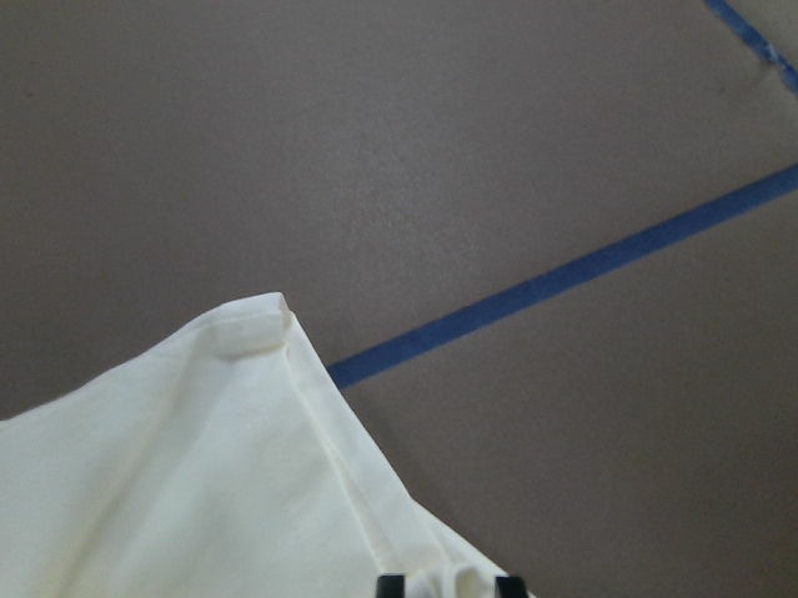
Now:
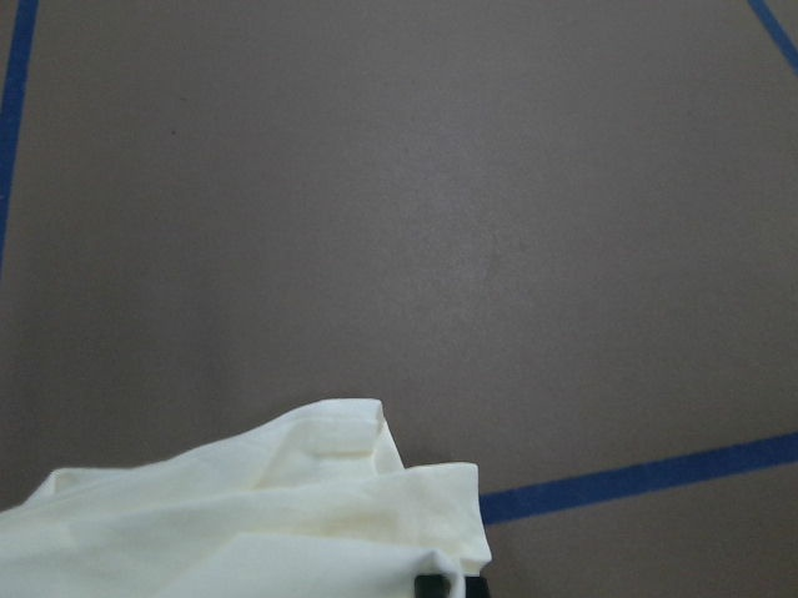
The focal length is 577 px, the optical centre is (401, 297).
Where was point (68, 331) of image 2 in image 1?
out of view
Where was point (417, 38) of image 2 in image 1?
out of view
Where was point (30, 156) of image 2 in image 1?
out of view
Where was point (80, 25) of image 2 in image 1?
out of view
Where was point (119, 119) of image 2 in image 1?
out of view
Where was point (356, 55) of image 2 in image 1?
out of view
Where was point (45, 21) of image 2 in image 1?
out of view
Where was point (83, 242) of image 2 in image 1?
out of view
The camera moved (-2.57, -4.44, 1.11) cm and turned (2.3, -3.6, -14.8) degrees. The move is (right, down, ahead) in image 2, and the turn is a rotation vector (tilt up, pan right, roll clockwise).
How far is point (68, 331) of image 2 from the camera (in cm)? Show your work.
Same point in image 1: out of view, so can't triangulate
Estimated depth ≈ 22.3 cm
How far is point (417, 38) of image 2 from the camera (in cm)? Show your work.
Same point in image 1: out of view, so can't triangulate
Estimated depth ≈ 30.7 cm
